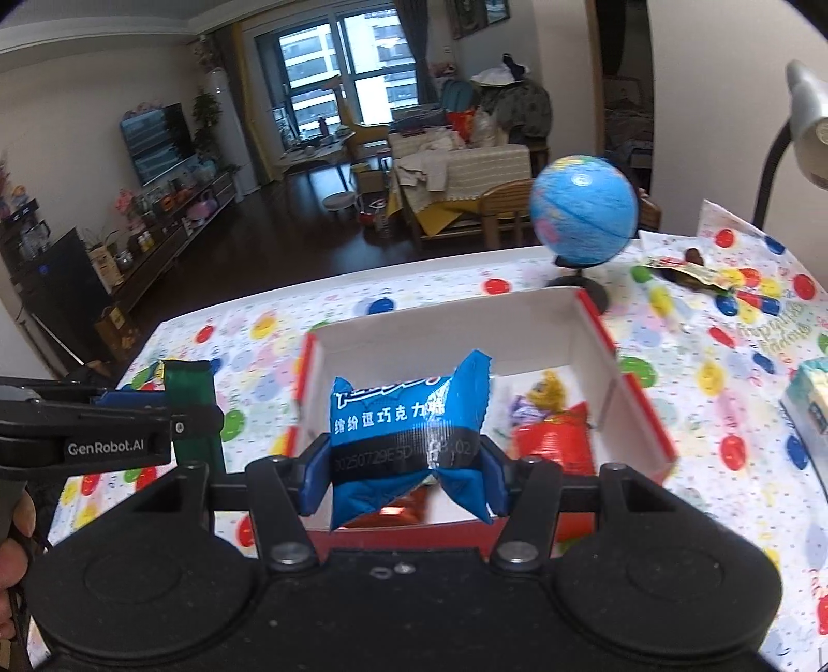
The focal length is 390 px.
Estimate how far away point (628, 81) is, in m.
3.349
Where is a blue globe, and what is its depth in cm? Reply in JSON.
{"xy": [582, 203], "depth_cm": 36.7}
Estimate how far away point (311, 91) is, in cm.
390.5
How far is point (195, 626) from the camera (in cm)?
3.5
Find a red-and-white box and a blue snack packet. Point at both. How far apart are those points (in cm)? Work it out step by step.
Red-and-white box: pixel (553, 327), depth ≈ 38.6 cm
Blue snack packet: pixel (392, 434), depth ≈ 11.8 cm
Offset across the image ≈ 16.7 cm
Depth offset = 38.6 - 11.8 = 26.8 cm
Total distance = √(offset across the image² + depth offset²) = √(16.7² + 26.8²) = 31.6 cm
